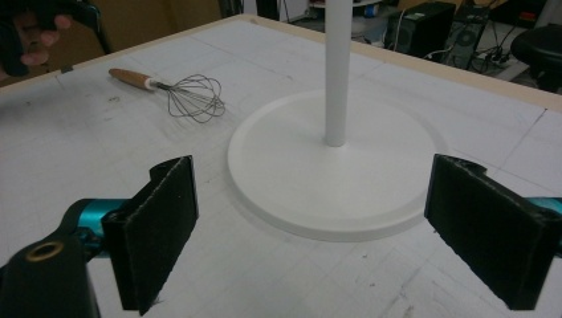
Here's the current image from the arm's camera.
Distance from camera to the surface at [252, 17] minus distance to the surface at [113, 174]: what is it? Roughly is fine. around 435 millimetres
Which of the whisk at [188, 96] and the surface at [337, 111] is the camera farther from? the whisk at [188, 96]
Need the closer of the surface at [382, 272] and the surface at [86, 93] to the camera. the surface at [382, 272]
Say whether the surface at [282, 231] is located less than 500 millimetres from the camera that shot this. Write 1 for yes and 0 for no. 1
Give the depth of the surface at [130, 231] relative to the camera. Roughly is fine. around 63 millimetres
